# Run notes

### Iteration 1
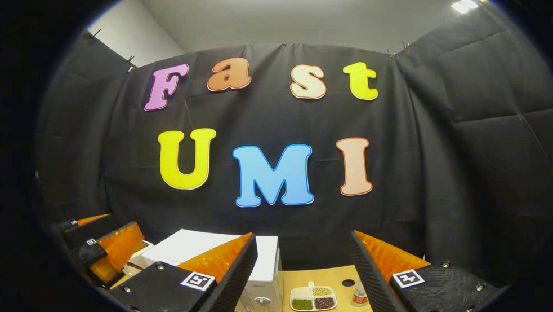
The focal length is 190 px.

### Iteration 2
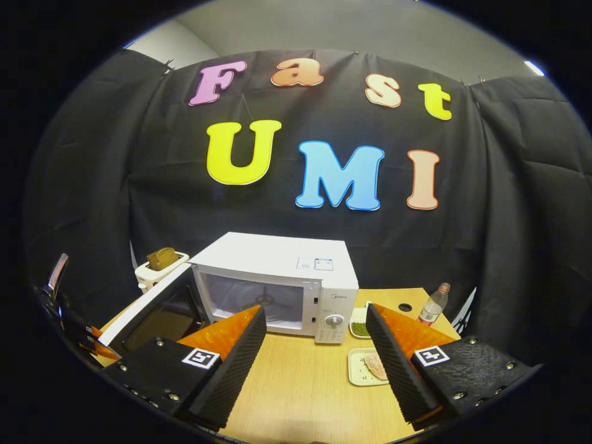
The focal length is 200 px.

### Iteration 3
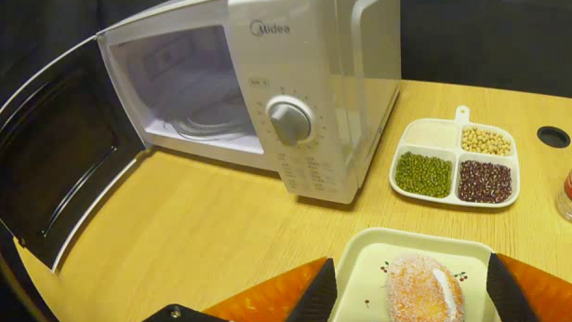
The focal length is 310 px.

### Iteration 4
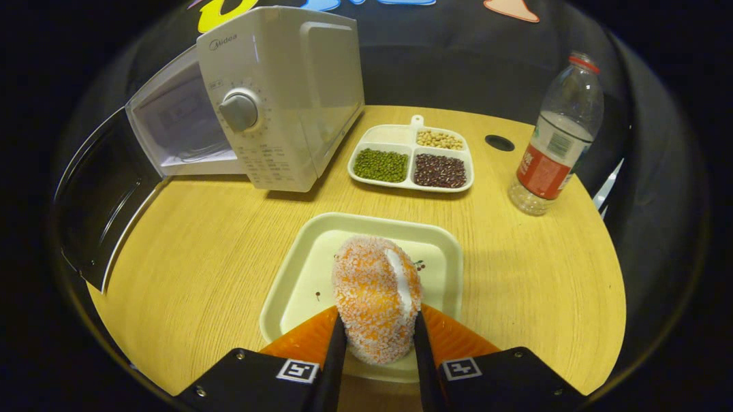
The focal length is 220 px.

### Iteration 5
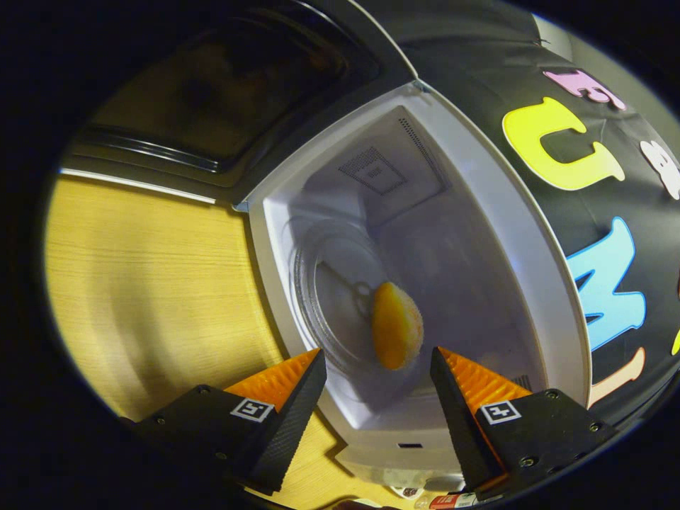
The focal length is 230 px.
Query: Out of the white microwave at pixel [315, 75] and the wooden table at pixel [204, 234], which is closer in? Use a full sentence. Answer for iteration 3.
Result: Between the white microwave at pixel [315, 75] and the wooden table at pixel [204, 234], the one that comes first in depth is the white microwave.
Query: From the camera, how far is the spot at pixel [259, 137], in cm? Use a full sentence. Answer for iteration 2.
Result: The spot at pixel [259, 137] sits 70.8 cm from the camera.
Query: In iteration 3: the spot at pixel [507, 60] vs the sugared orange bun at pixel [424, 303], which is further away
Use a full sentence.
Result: Of the two, the spot at pixel [507, 60] and the sugared orange bun at pixel [424, 303], the farther is the spot at pixel [507, 60].
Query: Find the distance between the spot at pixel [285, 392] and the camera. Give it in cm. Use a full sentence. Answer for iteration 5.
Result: From the lens, the spot at pixel [285, 392] is about 9.3 cm away.
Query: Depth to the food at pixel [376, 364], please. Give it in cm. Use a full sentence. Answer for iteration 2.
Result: From where the picture was taken, the food at pixel [376, 364] is about 31.9 cm away.
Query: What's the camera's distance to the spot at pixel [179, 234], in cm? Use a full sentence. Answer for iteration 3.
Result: The distance between the lens and the spot at pixel [179, 234] is 36.8 cm.
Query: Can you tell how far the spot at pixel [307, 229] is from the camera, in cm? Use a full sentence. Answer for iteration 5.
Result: The camera sees the spot at pixel [307, 229] at a depth of 25.7 cm.
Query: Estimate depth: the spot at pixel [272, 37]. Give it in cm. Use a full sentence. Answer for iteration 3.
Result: Along the camera's viewing axis, the spot at pixel [272, 37] is 20.1 cm out.
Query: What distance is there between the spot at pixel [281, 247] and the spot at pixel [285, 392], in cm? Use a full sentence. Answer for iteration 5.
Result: Measured in 3D, the distance from the spot at pixel [281, 247] to the spot at pixel [285, 392] is 15.6 cm.
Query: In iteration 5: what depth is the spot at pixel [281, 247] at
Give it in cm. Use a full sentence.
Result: The depth of the spot at pixel [281, 247] is 22.0 cm.
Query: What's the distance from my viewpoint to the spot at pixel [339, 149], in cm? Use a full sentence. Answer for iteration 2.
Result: The spot at pixel [339, 149] is at a depth of 70.5 cm.
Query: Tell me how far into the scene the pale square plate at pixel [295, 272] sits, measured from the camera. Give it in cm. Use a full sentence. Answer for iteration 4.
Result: The distance between the lens and the pale square plate at pixel [295, 272] is 18.5 cm.
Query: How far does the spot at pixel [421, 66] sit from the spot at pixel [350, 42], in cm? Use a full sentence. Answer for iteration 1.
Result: From the spot at pixel [350, 42] to the spot at pixel [421, 66] it is 140.9 cm.
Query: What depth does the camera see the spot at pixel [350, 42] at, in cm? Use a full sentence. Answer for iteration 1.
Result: Along the camera's viewing axis, the spot at pixel [350, 42] is 154.7 cm out.
